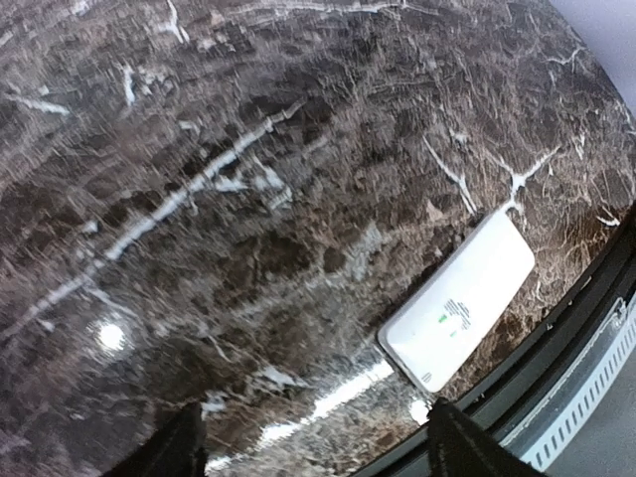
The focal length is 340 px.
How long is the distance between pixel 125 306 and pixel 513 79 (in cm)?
41.5

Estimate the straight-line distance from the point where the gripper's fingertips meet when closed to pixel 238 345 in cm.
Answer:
10.9

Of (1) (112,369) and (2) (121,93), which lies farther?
(2) (121,93)

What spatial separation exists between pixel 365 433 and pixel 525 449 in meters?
0.15

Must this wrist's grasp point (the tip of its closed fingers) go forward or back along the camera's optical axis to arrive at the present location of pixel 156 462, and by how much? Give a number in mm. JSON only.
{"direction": "back", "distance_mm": 32}

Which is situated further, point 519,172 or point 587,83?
point 587,83

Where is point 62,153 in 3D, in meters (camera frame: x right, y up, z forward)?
(-0.179, 0.062, 0.197)

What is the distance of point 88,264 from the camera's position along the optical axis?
0.18 meters

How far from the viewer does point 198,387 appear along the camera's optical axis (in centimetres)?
18.1

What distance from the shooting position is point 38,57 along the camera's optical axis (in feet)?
0.69

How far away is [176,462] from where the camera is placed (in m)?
0.07

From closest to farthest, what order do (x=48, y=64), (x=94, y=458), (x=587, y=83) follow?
(x=94, y=458)
(x=48, y=64)
(x=587, y=83)

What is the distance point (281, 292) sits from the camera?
20.3cm

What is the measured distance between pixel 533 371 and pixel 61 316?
34.7cm

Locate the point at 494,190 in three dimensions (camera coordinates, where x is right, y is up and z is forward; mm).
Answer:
(153, 41, 253)

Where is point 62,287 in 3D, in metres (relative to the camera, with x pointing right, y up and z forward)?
(-0.159, -0.031, 0.178)

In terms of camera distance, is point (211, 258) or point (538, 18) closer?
point (211, 258)

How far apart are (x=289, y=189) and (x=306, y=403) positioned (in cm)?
13.6

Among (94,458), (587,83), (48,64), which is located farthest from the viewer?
(587,83)

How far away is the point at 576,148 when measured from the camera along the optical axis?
0.973 ft

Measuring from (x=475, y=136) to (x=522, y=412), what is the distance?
235 mm

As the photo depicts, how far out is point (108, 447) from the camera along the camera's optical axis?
0.522ft

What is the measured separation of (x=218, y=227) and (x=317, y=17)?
0.703 ft

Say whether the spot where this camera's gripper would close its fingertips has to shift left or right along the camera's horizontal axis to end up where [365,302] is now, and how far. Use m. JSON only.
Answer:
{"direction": "right", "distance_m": 0.033}

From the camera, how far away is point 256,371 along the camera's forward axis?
0.19m

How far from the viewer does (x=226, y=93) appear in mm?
230

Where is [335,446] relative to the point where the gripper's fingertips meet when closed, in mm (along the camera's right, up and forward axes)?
(14, -75, 93)
